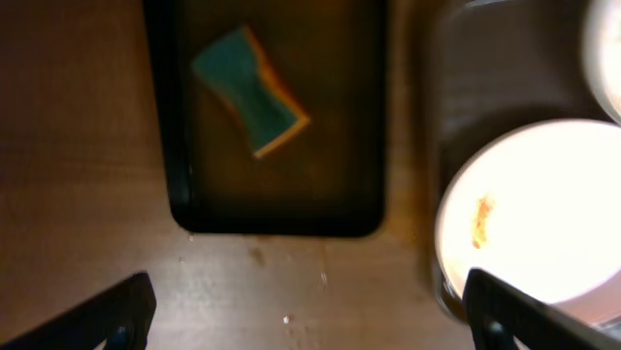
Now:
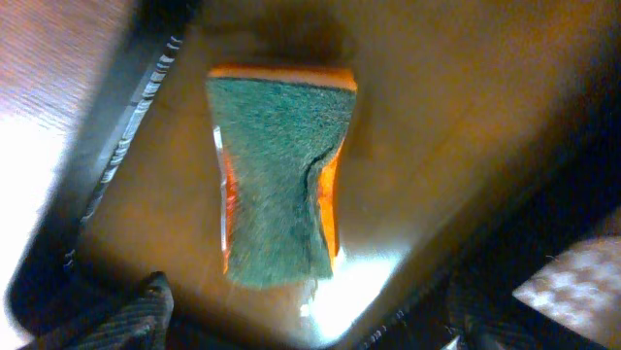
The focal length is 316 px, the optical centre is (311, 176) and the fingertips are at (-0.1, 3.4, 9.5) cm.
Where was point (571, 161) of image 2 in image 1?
out of view
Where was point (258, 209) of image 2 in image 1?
[242, 108]
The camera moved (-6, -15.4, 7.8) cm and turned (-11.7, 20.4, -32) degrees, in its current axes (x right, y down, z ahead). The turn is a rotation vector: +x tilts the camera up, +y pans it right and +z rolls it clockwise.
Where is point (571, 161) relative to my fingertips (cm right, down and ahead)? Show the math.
In image 1: out of view, so can't triangulate
Estimated depth: about 14.9 cm
Right of the camera = (x - centre x) * depth / focal length = (571 - 311) * 14.9 / 316 = 12.3 cm
Down from the camera = (y - centre y) * depth / focal length = (161 - 176) * 14.9 / 316 = -0.7 cm
Offset = (right, down, depth) - fingertips = (12.3, -0.7, 14.9) - (-0.1, 3.4, 9.5) = (12.4, -4.1, 5.4) cm
Between the fingers? no
